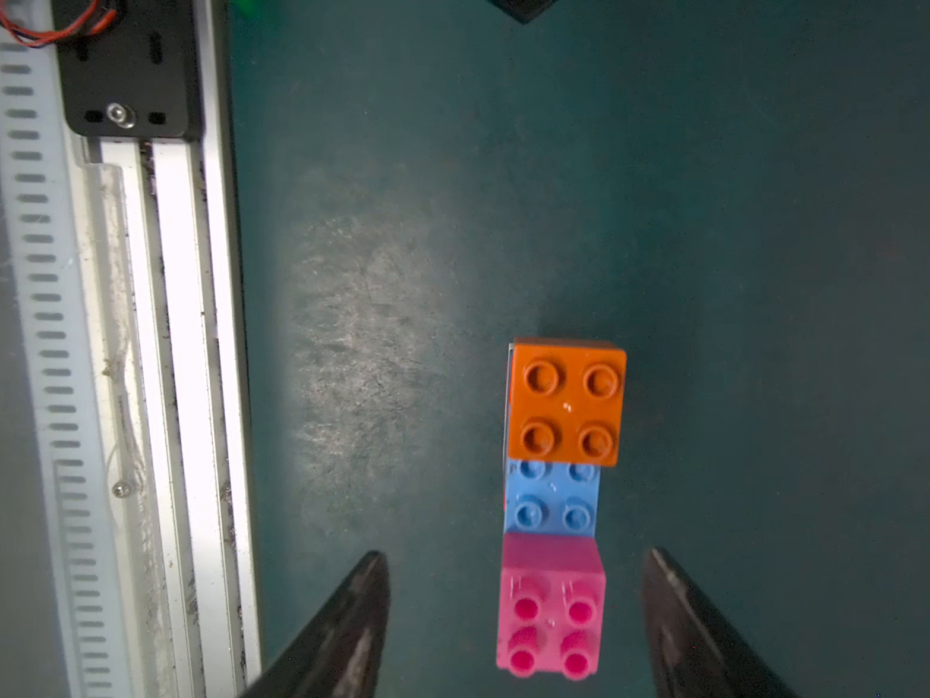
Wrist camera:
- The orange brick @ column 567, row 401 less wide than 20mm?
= No
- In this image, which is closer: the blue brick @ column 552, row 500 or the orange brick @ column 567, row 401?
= orange brick
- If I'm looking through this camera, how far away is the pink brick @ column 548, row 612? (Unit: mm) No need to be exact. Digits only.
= 122
